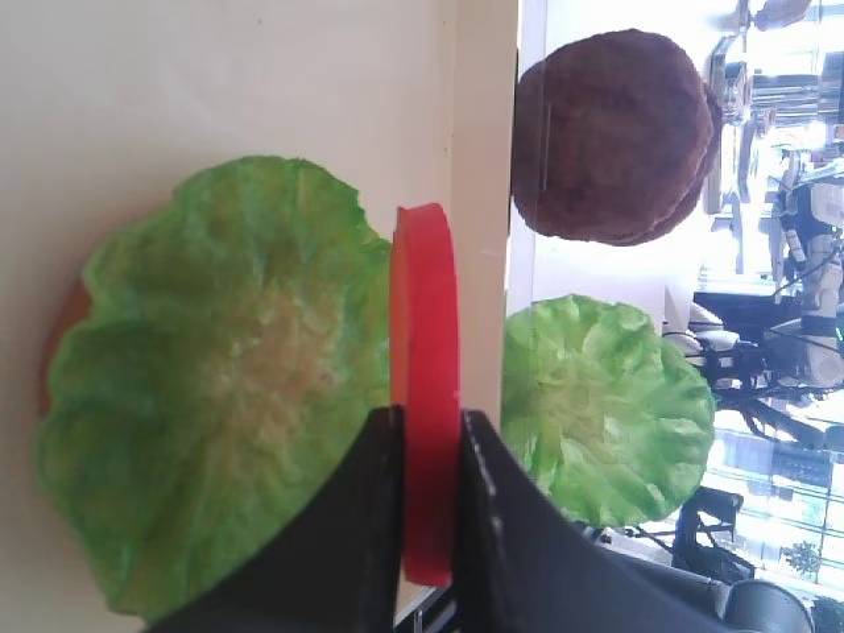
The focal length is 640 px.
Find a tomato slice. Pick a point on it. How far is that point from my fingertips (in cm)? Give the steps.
Where the fingertips would meet: at (428, 436), depth ≈ 12.1 cm
Tomato slice: at (423, 280), depth ≈ 10.5 cm
Ahead = object depth − fingertip depth = 10.5 − 12.1 = -1.6 cm
Right of the fingertips ≈ -0.1 cm
Down from the fingertips ≈ -2.9 cm
Straight-line distance = √(ahead² + right² + down²) = √((-1.6)² + (-0.1)² + (-2.9)²) = 3.3 cm
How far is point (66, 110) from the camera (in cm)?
13.9
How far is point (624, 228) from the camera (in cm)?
27.5
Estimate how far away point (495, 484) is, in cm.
8.8
